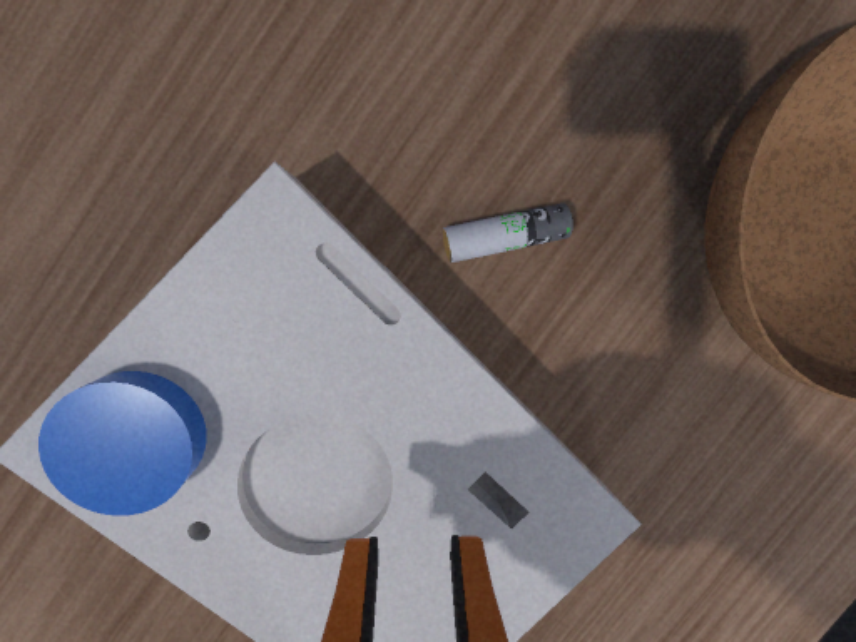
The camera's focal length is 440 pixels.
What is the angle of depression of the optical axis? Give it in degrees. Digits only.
78
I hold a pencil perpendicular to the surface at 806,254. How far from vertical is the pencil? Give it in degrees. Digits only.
0
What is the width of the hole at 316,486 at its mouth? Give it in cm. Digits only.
5
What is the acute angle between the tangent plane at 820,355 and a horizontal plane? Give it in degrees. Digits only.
46
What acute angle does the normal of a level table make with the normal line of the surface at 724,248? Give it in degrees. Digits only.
84
